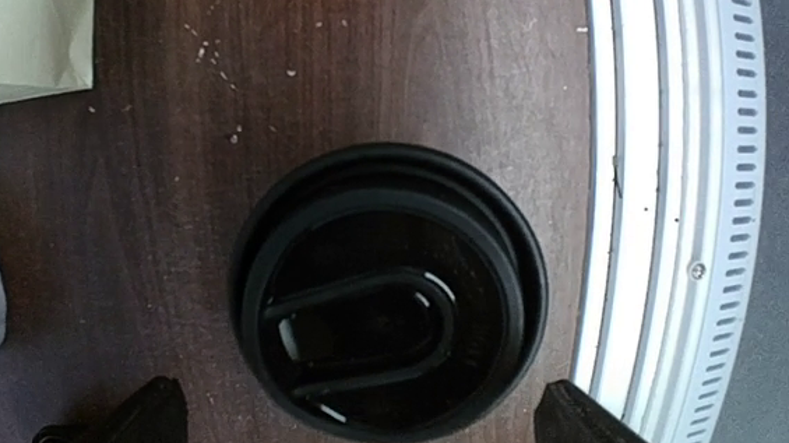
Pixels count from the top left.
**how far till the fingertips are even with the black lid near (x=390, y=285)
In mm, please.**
About 26 mm.

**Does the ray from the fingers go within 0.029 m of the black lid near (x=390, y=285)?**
Yes.

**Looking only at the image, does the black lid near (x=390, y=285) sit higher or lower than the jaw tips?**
Higher.

